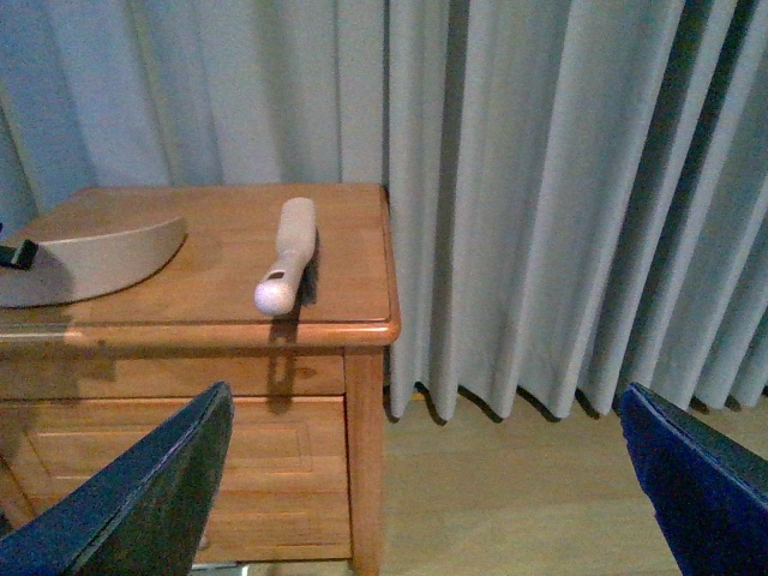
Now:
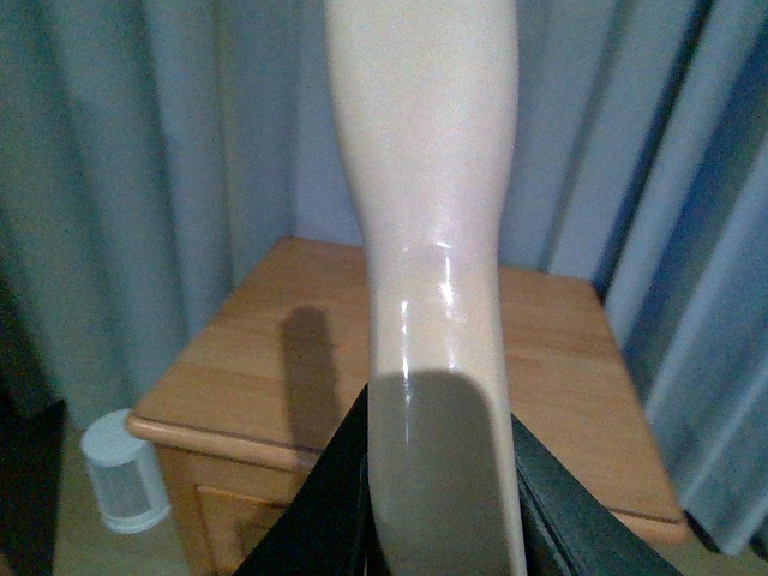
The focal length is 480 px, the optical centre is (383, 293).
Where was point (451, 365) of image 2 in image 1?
moved
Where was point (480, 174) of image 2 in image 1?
moved
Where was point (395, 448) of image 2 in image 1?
moved
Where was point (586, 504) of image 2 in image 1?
on the gripper
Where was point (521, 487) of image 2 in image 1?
on the gripper
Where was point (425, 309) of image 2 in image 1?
moved
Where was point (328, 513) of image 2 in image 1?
on the gripper
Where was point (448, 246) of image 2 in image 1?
moved
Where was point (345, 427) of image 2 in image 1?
on the gripper
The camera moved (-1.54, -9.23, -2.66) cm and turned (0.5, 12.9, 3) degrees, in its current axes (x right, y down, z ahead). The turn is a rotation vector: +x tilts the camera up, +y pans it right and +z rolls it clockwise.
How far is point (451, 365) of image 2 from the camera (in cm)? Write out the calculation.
Match in image 1: it moved, so can't triangulate
Depth ~ 7.2 cm
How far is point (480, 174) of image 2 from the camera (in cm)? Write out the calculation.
Match in image 1: it moved, so can't triangulate
Depth ~ 8.4 cm
